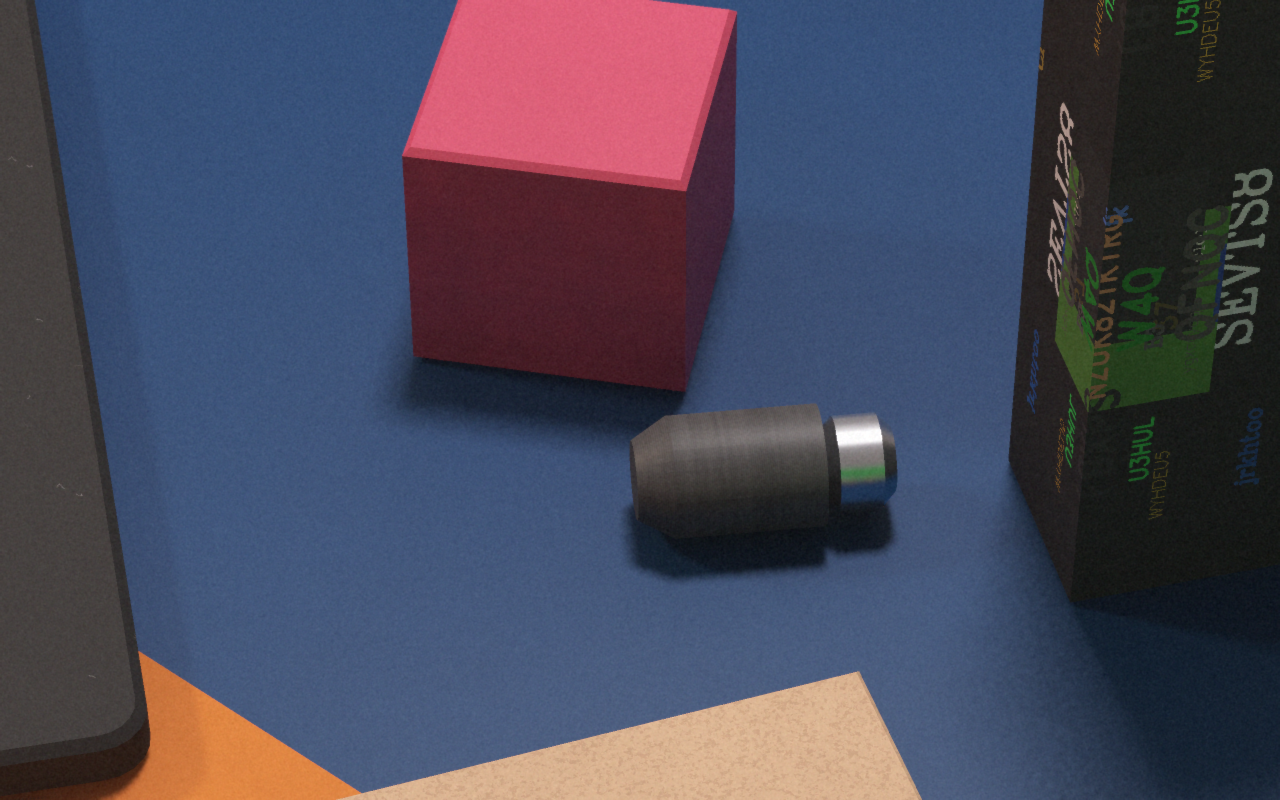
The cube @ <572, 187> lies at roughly 82.1 cm from the camera.
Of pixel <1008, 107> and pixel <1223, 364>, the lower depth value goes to pixel <1223, 364>.
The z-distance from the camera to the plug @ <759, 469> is 81.0 cm.
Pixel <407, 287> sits 87.8 cm from the camera.
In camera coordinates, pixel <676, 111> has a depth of 83.1 cm.
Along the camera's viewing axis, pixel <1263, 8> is 71.9 cm out.
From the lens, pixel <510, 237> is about 83.3 cm away.
